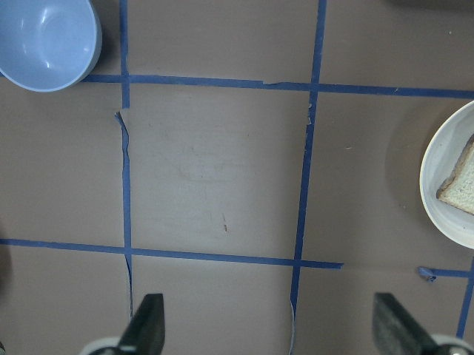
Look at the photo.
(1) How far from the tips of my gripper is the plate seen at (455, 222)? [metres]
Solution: 0.393 metres
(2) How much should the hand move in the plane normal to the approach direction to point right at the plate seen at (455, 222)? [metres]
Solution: right: 0.267 metres, down: 0.032 metres
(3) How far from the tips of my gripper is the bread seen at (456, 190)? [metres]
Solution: 0.375 metres
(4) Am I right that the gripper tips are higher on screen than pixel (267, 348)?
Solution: yes
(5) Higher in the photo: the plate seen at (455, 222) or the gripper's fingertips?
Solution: the plate seen at (455, 222)
